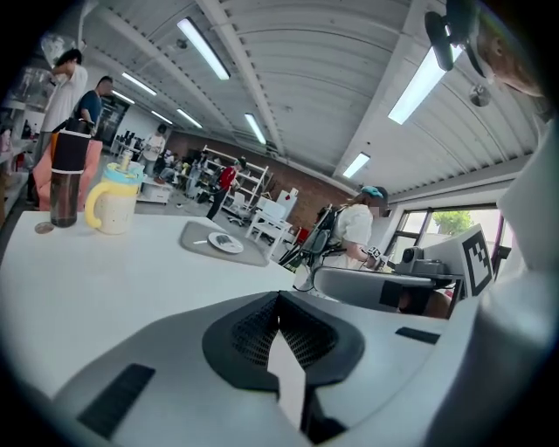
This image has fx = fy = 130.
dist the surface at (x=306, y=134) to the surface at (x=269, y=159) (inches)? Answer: roughly 66.1 inches
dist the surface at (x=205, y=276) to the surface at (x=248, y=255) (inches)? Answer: roughly 9.0 inches
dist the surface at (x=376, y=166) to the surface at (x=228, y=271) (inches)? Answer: roughly 142.8 inches
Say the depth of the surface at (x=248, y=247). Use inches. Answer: roughly 23.5 inches
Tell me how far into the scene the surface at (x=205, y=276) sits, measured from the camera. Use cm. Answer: roughly 31.6 centimetres
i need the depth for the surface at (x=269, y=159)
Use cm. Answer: roughly 421.8 centimetres
